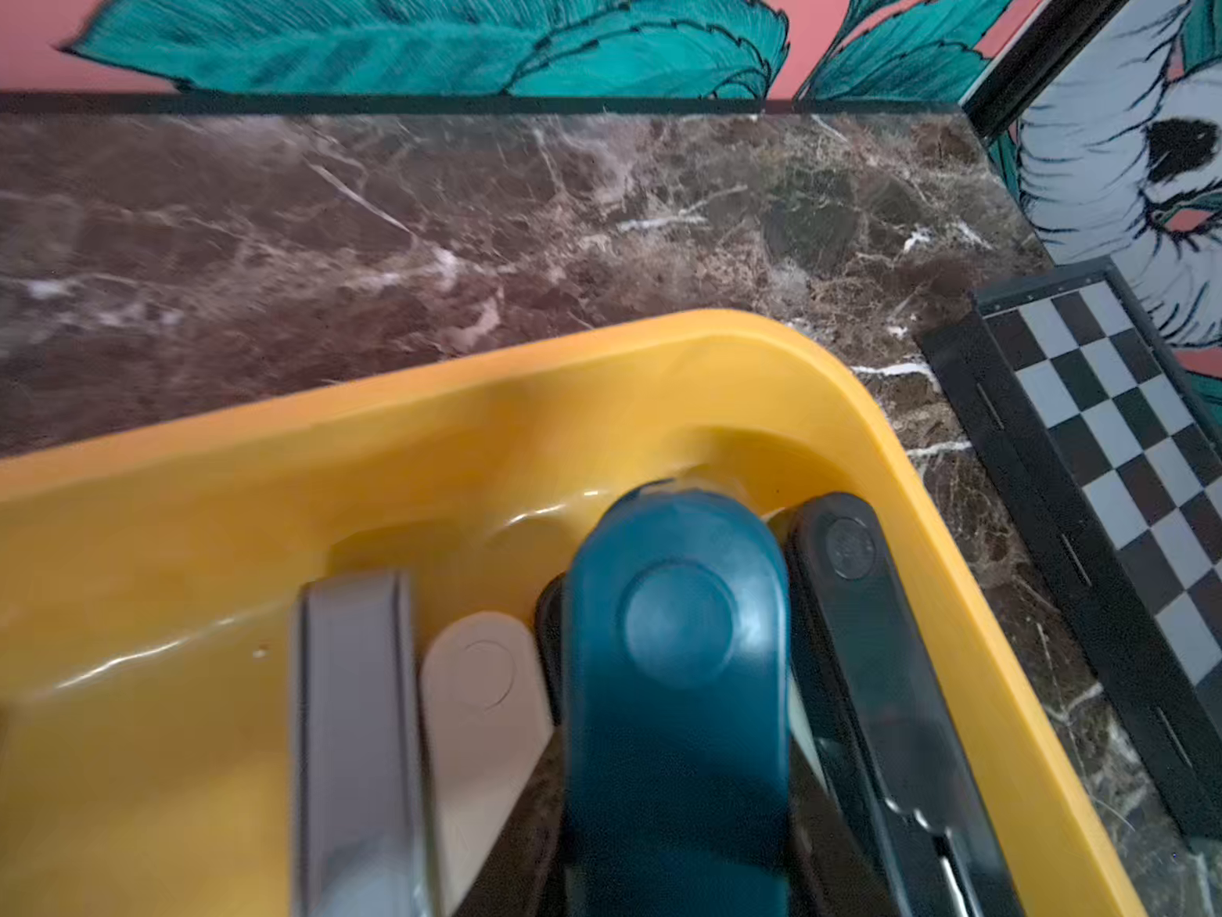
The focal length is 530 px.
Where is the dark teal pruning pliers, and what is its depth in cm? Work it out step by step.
Pixel: (677, 699)
Edges: (562, 712), (788, 712)
Apparent size = 788 - 562 = 226 px
True size ≈ 3.1 cm
Distance from the camera = focal length · true size / apparent size = 530 · 3.1 / 226 = 7.3 cm
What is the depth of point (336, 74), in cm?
24.5
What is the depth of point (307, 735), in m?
0.122
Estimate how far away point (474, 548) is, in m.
0.175
